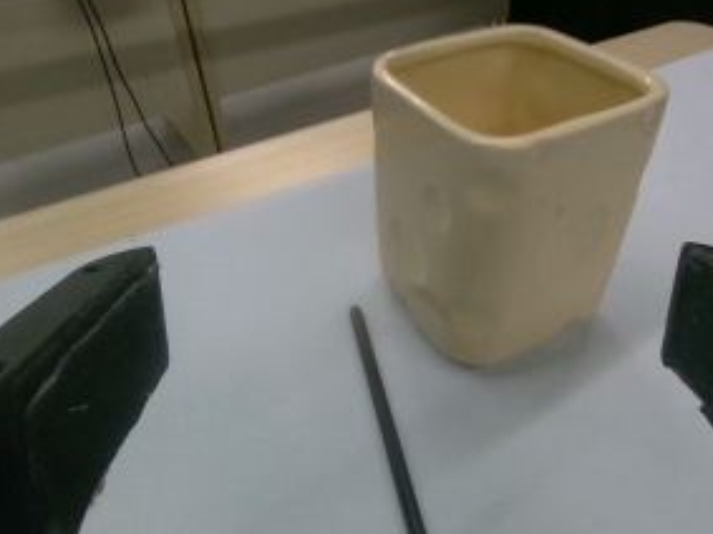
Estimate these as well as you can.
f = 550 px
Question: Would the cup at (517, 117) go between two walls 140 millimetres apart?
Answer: yep

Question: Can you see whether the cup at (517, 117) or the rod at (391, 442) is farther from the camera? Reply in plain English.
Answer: As for the cup at (517, 117) and the rod at (391, 442), the farther away is the cup.

